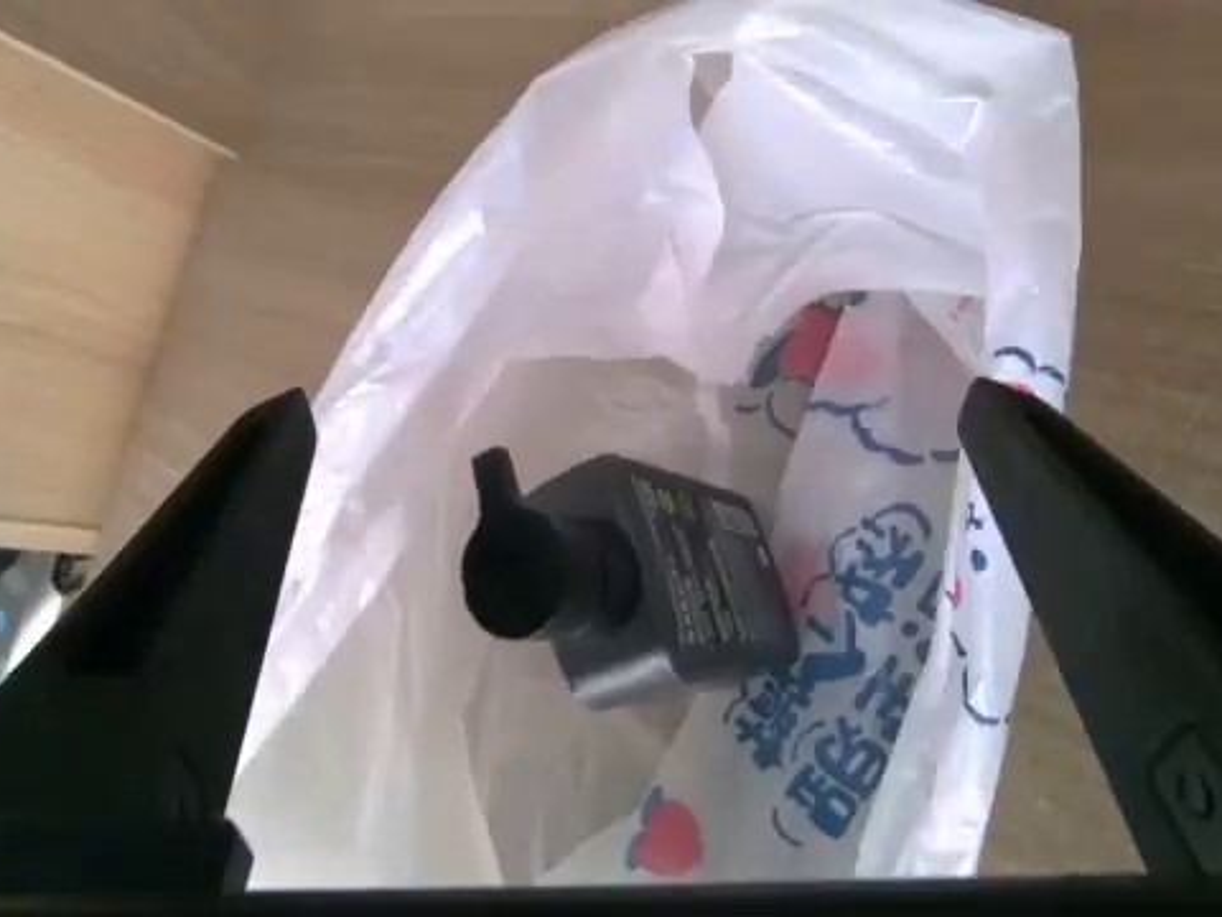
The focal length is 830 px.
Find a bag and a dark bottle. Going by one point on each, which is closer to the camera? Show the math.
Bag: at (749, 240), depth ≈ 24.0 cm
Dark bottle: at (617, 564), depth ≈ 20.1 cm
Compare the depths: 20.1 < 24.0
Answer: dark bottle
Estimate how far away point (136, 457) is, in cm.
55.1
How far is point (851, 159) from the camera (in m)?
0.194
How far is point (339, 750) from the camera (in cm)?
31.2
